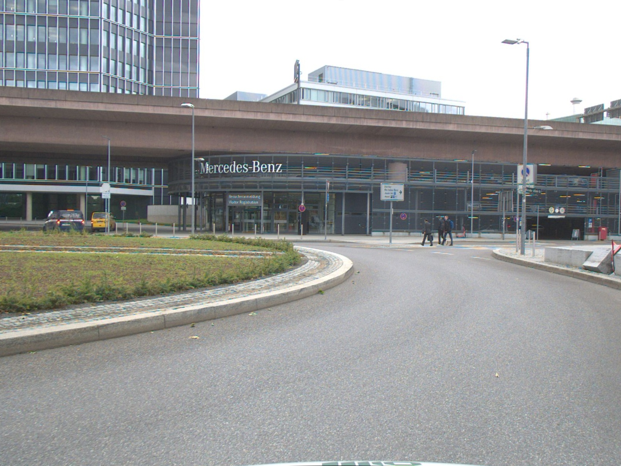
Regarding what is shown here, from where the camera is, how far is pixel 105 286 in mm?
9375

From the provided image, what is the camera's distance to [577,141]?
6829cm

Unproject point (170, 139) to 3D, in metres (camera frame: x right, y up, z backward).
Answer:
(-13.49, 8.64, -61.40)

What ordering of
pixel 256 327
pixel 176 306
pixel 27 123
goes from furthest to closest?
pixel 27 123 > pixel 176 306 > pixel 256 327

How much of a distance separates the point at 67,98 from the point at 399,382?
56062mm

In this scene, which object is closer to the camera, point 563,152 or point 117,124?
point 117,124

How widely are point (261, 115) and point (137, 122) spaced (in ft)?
39.7

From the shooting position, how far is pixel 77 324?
7.97m

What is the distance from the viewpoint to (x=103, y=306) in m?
9.06

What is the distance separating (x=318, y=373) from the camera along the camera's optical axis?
6.32m

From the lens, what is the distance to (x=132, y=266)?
13418mm

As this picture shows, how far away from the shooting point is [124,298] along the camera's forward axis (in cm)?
943

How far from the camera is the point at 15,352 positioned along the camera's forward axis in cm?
651

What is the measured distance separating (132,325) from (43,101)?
176 feet

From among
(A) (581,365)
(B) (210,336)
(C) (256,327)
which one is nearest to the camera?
(A) (581,365)

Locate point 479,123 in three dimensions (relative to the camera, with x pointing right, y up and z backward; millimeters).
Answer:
(17237, 10596, -62977)

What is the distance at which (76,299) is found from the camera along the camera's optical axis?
8.88 metres

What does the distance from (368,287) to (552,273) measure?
8.24m

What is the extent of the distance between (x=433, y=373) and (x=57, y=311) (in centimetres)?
507

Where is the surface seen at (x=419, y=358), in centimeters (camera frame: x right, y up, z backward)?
(122, -134, -698)

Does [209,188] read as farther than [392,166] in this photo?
No

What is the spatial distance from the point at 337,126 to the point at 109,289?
53385 millimetres

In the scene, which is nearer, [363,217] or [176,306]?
[176,306]
